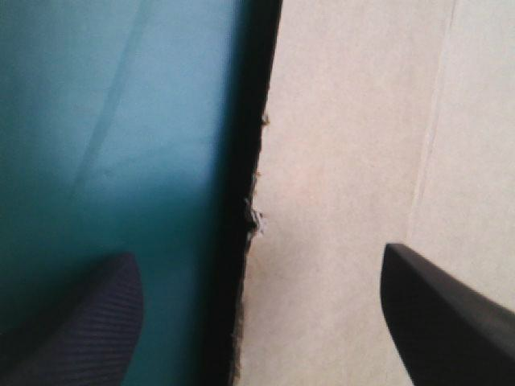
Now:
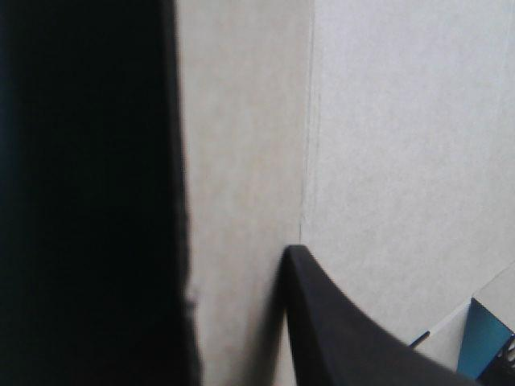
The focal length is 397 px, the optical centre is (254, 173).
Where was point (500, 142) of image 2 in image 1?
out of view
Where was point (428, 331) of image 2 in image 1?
hidden
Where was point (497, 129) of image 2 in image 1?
out of view
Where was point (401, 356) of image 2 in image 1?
on the gripper
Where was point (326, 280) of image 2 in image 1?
on the gripper
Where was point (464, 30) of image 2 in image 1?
out of view
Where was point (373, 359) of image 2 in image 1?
on the gripper
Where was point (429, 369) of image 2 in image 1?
on the gripper
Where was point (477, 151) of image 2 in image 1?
out of view
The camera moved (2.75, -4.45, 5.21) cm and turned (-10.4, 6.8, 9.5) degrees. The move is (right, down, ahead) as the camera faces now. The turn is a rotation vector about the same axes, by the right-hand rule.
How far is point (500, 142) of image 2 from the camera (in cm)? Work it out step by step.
Match in image 1: out of view, so can't triangulate
Estimated depth ≈ 25.8 cm
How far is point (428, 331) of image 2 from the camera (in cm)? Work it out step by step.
Match in image 1: hidden, so can't triangulate
Estimated depth ≈ 24.7 cm
